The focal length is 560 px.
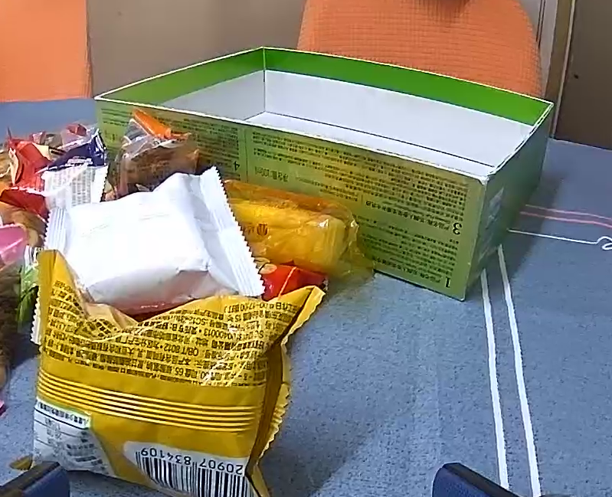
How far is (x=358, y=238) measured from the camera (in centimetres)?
30.2

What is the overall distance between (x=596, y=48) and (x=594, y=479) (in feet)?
3.414

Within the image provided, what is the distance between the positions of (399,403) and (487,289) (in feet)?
0.341

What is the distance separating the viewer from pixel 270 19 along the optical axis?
866 mm

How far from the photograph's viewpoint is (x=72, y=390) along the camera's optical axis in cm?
15.5

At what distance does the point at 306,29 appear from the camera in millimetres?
774

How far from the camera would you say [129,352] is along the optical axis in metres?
0.154

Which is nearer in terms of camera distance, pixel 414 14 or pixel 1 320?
pixel 1 320

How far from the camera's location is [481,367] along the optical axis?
245mm

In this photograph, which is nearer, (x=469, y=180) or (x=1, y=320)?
(x=1, y=320)

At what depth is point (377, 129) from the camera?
1.603 feet

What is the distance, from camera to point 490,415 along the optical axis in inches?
8.61

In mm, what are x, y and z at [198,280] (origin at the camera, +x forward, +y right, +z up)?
(219, -42, -12)

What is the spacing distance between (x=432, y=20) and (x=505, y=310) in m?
0.586

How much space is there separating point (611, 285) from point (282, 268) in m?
0.200

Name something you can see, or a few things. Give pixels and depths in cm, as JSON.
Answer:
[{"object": "yellow packet", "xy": [168, 380], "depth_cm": 15.2}, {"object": "white packet", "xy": [152, 246], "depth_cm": 22.2}, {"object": "green box", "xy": [405, 196], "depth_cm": 27.7}]

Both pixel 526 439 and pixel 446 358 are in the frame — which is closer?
pixel 526 439

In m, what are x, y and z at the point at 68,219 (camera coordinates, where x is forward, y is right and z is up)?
(0.247, -0.108, 0.015)
